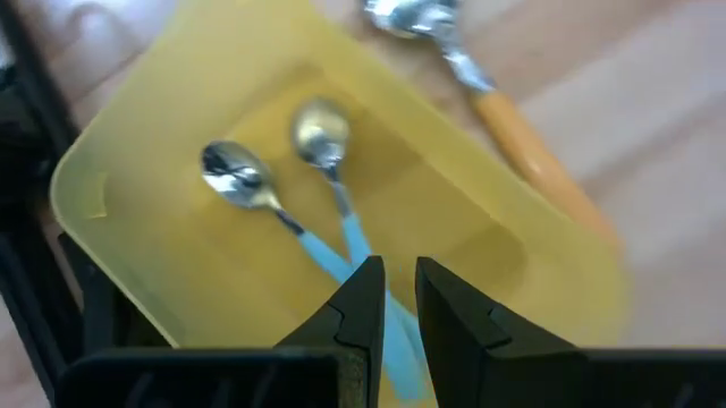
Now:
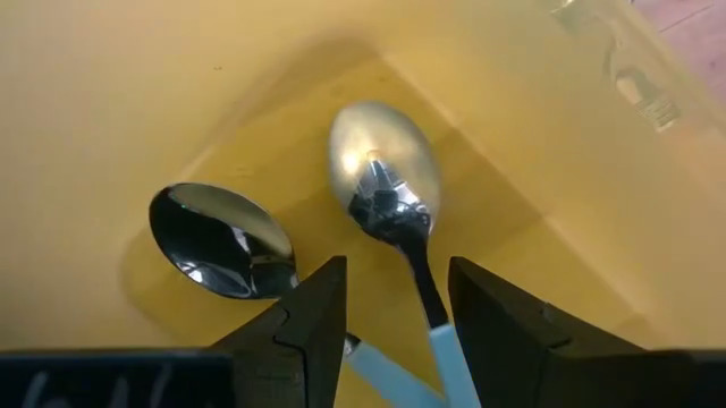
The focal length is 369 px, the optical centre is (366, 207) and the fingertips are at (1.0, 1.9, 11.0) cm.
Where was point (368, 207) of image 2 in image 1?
[312, 155]
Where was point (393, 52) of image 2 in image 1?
[329, 68]
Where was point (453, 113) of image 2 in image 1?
[364, 100]
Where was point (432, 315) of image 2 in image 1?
[342, 211]
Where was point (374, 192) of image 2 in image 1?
[317, 147]
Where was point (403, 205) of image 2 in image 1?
[331, 153]
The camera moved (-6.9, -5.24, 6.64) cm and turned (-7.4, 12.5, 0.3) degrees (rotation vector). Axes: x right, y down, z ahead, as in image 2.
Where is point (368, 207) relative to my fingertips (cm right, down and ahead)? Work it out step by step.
In image 1: (312, 155)
Lens distortion: small
Corrected for the turn = (312, 155) rotated by (7.4, -12.5, -0.3) degrees = (222, 101)
Disparity in x = 222 - 368 = -146 px
Pixels from centre = 222 - 366 = -144 px
Depth = (focal length * move right - pixels from centre * move ahead) / disparity = (369 * (-6.9) - (-144) * 6.64) / (-146) = (-2546.1 - (-956.16)) / (-146) = -1589.94 / (-146) = 10.9 cm
Right of the camera = (x - centre x) * depth / focal length = (368 - 366) * 10.9 / 369 = 0.1 cm
Down from the camera = (y - centre y) * depth / focal length = (207 - 207) * 10.9 / 369 = 0.0 cm
From the fingertips = (right, down, depth) - fingertips = (0.1, 0.0, 10.9) - (1.0, 1.9, 11.0) = (-0.9, -1.9, -0.1) cm
If I closed now, would that point be between the fingertips? maybe
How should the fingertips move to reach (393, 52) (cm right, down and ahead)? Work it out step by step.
In image 1: (329, 68)
Lens distortion: small
Corrected for the turn = (329, 68) rotated by (7.4, -12.5, -0.3) degrees = (238, 2)
Disparity in x = 238 - 393 = -155 px
Pixels from centre = 238 - 366 = -128 px
Depth = (focal length * move right - pixels from centre * move ahead) / disparity = (369 * (-6.9) - (-128) * 6.64) / (-155) = (-2546.1 - (-849.92)) / (-155) = -1696.18 / (-155) = 10.9 cm
Right of the camera = (x - centre x) * depth / focal length = (393 - 366) * 10.9 / 369 = 0.8 cm
Down from the camera = (y - centre y) * depth / focal length = (52 - 207) * 10.9 / 369 = -4.6 cm
From the fingertips = (right, down, depth) - fingertips = (0.8, -4.6, 10.9) - (1.0, 1.9, 11.0) = (-0.2, -6.5, -0.1) cm
If I closed now, would that point be between the fingertips? no
